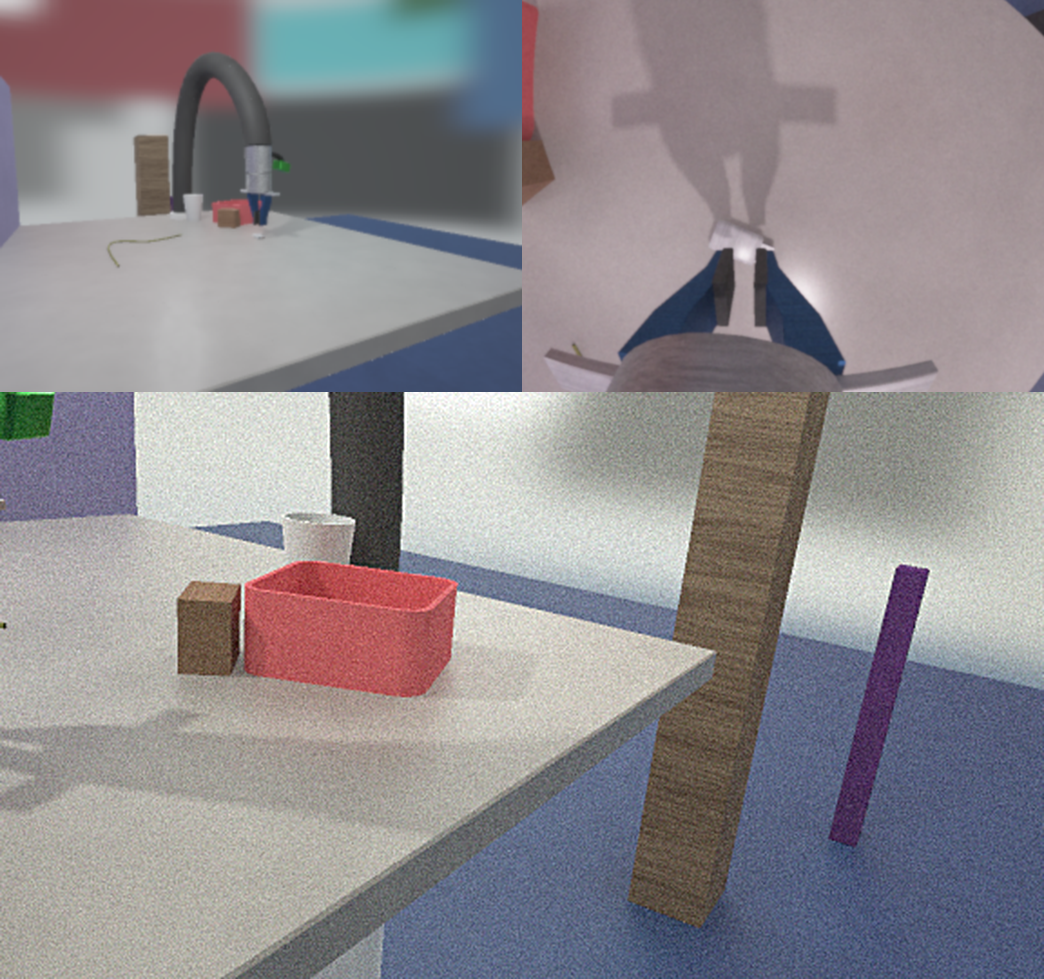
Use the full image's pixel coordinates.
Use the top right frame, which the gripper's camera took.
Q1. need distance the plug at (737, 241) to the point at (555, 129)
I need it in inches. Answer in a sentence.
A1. The estimated distance from the point at (555, 129) to the plug at (737, 241) is 6.6 in.

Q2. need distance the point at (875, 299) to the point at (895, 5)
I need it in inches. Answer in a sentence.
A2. The estimated distance from the point at (895, 5) to the point at (875, 299) is 8.5 in.

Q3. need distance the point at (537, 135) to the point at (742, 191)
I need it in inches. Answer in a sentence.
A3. The estimated distance from the point at (742, 191) to the point at (537, 135) is 7.0 in.

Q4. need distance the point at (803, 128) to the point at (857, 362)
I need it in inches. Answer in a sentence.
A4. The estimated distance from the point at (857, 362) to the point at (803, 128) is 7.6 in.

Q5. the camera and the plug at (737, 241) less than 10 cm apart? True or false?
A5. false

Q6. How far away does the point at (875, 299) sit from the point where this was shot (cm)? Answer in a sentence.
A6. The point at (875, 299) lies at roughly 19.0 cm from the camera.

